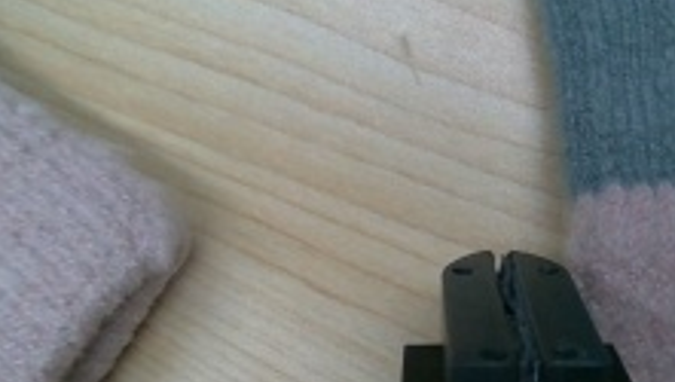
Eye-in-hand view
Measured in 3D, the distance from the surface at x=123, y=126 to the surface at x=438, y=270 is 6.6 cm.
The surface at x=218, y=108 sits 13.2 cm from the camera.
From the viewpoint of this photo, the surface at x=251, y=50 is 13.4 cm away.
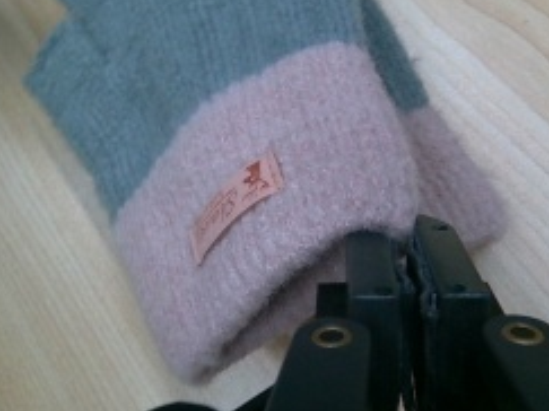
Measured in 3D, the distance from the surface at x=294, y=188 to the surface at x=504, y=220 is 9.4 cm.
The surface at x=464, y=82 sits 17.7 cm from the camera.
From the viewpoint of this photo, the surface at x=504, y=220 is 15.9 cm away.
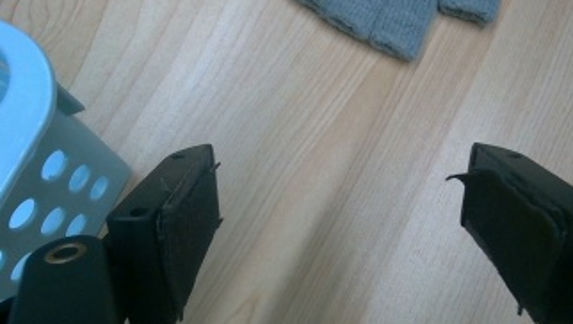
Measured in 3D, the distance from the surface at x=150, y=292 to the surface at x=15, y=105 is 5.0 cm.
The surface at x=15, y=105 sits 8.7 cm from the camera.
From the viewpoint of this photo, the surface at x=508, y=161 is 8.9 cm away.
